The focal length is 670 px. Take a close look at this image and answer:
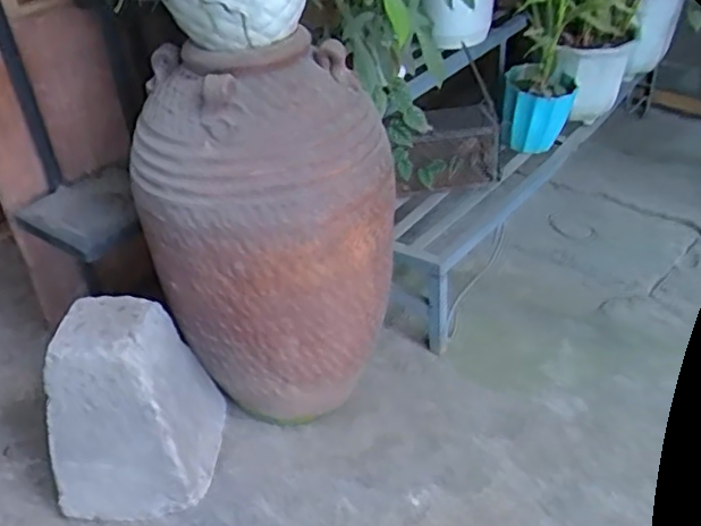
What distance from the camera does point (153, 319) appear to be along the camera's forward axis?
3.128ft

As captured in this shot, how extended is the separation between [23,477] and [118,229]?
432 millimetres

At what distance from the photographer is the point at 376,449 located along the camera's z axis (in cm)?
111.7

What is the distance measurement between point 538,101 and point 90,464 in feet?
3.585

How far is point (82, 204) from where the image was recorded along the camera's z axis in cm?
113.6

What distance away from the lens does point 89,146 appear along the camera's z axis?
1207 millimetres

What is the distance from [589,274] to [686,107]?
0.964 metres

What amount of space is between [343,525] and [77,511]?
39.5 centimetres

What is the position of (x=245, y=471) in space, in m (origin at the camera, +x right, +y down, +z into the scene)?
(-0.169, 0.336, 1.081)

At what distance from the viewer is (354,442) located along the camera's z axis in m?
1.128

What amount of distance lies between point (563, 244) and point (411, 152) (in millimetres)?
496

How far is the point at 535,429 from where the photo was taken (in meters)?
1.126

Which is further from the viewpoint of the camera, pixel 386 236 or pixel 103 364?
pixel 386 236

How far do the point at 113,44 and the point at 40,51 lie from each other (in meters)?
0.126

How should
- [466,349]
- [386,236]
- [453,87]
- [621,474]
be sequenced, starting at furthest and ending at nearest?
[453,87] → [466,349] → [621,474] → [386,236]

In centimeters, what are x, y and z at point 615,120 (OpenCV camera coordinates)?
(80.2, -43.1, 202.7)

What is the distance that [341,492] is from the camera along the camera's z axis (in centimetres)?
103.6

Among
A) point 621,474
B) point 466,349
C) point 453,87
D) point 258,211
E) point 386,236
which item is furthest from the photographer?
point 453,87

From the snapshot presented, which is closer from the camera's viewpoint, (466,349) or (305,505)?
(305,505)

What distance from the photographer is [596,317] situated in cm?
136.0

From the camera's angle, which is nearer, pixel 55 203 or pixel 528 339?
pixel 55 203

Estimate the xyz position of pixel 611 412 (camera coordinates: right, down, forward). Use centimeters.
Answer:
(45.7, 26.1, 117.0)

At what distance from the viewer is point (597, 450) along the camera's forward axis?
111.4 cm
